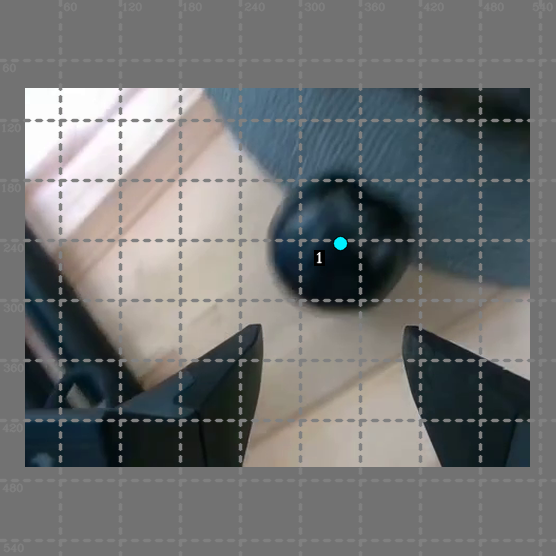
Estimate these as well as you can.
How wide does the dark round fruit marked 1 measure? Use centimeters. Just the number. 5.4
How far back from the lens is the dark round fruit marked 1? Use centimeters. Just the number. 12.0
